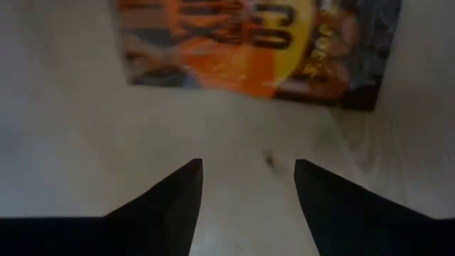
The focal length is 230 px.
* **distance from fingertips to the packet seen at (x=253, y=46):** 6 centimetres
